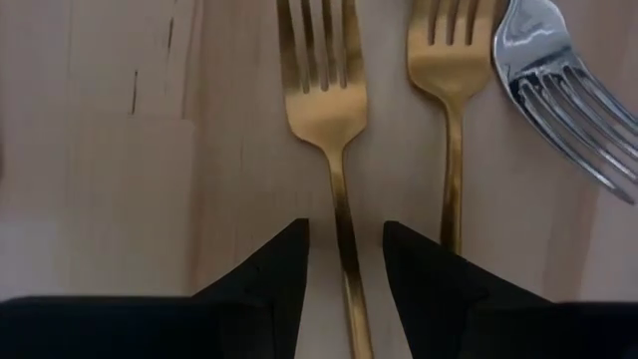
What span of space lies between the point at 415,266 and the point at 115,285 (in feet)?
0.31

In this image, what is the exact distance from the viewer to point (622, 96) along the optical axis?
0.10 m

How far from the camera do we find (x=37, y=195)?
102 mm

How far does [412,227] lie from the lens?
105 millimetres

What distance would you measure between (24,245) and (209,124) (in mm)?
73

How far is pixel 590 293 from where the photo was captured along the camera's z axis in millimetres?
109

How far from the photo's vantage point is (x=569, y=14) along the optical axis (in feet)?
0.32

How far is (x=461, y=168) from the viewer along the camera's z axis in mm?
103

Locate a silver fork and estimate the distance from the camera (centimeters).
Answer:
(558, 90), 10.0 centimeters

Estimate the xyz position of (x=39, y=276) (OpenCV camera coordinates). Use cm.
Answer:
(-9.2, 3.1, 10.5)

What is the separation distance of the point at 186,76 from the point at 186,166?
28 millimetres

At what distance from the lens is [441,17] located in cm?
9.6

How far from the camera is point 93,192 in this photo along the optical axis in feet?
0.34

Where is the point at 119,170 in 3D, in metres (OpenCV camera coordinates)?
(-0.064, -0.004, 0.102)

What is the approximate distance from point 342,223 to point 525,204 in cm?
6.1
